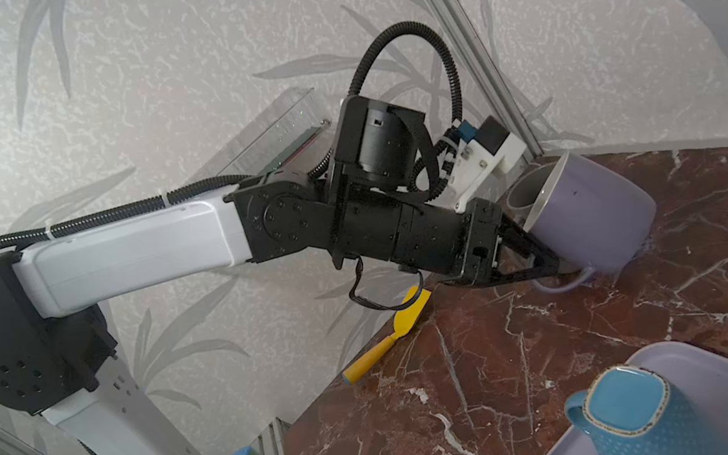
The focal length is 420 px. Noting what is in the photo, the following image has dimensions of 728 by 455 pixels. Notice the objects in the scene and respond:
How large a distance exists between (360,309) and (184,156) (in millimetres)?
406

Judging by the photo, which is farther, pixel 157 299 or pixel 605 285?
pixel 157 299

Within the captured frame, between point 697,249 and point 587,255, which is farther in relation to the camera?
point 697,249

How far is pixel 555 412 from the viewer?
1.355 ft

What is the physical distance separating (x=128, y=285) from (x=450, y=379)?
40.4 cm

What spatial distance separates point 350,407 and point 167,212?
1.473 ft

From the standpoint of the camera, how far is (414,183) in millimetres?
375

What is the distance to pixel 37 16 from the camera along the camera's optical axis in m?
0.643

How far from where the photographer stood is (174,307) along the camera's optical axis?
73.5 centimetres

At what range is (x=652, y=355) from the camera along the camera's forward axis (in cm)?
38.2

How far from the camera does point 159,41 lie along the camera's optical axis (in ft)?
2.275

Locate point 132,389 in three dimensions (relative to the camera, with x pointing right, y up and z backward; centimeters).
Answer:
(-23.2, -15.3, -41.1)

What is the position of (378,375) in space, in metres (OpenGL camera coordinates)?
(0.024, -0.232, -0.676)

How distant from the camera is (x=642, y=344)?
40.5 centimetres

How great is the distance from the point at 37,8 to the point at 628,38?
0.814m

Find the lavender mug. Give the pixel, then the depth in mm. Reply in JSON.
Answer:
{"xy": [592, 212], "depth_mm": 364}

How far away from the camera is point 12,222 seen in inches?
25.72
